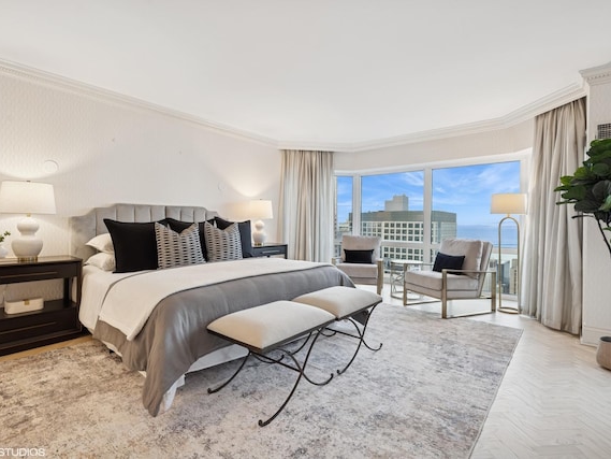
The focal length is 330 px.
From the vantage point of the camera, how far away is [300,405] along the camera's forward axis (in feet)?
6.69

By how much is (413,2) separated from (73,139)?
3.51 meters

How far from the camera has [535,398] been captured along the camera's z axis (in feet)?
7.18

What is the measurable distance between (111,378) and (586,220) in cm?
430

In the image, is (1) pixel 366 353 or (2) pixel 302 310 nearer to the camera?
(2) pixel 302 310

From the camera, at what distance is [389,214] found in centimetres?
621

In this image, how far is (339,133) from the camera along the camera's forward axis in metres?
5.40

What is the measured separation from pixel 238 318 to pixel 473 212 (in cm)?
463

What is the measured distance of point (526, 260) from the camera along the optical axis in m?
4.18

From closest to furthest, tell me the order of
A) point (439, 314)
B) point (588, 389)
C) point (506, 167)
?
point (588, 389), point (439, 314), point (506, 167)

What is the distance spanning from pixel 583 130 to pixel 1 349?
5.83m

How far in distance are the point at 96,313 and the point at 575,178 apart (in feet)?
13.8

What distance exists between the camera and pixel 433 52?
2.79 m

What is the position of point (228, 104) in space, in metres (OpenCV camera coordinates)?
(-0.97, -1.55, 4.10)

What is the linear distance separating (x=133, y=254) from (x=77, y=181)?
3.97 feet

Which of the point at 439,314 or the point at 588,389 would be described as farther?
the point at 439,314

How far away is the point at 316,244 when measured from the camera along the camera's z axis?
5.98m

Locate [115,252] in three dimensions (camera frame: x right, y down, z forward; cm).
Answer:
(-180, 21, 311)

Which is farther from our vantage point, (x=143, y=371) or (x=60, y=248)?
(x=60, y=248)

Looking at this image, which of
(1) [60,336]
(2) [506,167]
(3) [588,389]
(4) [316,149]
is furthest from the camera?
(4) [316,149]

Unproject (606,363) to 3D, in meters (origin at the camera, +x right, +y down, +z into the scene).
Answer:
(2.38, 1.07, 2.63)

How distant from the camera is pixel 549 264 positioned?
3721 millimetres

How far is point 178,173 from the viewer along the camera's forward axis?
447cm
